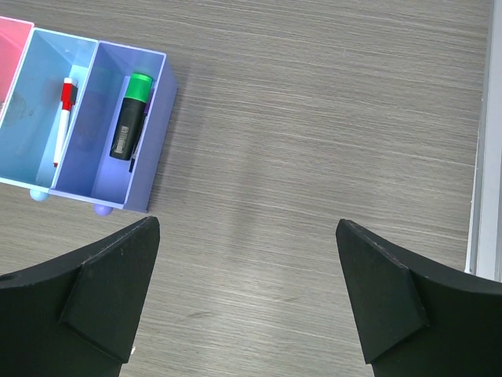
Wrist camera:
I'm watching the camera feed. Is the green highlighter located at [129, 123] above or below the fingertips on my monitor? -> The green highlighter located at [129, 123] appears above the fingertips in the camera image.
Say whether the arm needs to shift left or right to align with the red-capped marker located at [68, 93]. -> Going by the photo, left.
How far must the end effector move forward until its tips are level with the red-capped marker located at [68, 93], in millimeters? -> Something like 242 millimeters.
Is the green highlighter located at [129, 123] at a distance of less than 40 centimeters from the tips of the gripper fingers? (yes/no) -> Yes
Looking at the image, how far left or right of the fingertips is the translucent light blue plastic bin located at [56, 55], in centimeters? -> It comes to 22.9 centimeters left.
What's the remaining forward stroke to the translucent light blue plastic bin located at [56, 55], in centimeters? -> It's 26.7 centimeters.
